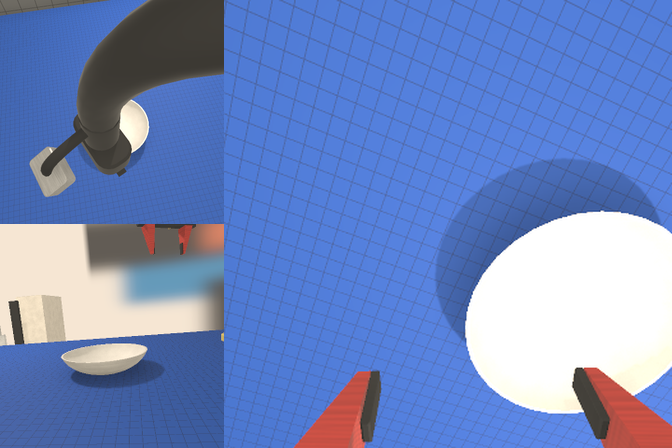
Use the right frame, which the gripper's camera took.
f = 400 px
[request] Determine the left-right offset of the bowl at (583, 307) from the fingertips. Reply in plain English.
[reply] The TCP must translate sideways to align with the bowl at (583, 307), by 4.6 in right.
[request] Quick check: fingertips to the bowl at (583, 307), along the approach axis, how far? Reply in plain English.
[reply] To be level with the bowl at (583, 307), the gripper must still advance 8.2 in.
